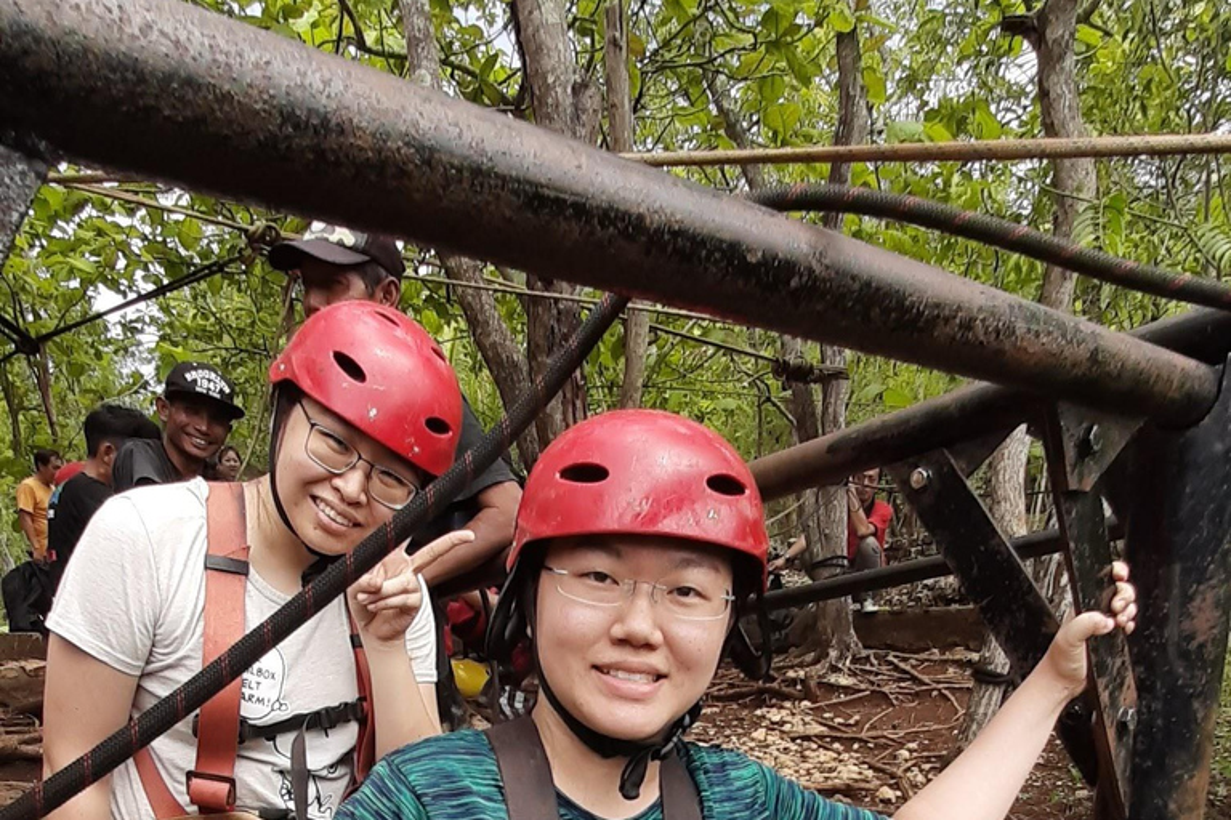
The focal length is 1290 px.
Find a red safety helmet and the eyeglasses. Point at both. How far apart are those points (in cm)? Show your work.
Red safety helmet: at (643, 484), depth ≈ 106.9 cm
Eyeglasses: at (659, 593), depth ≈ 106.4 cm
Difference in the image plane ≈ 9.1 cm
Depth difference = 106.9 − 106.4 = 0.5 cm
Straight-line distance = √(difference in the image plane² + depth difference²) = √(9.1² + 0.5²) = 9.1 cm
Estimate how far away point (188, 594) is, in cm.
115.7
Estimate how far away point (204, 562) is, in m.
1.175
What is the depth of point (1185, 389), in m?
1.048
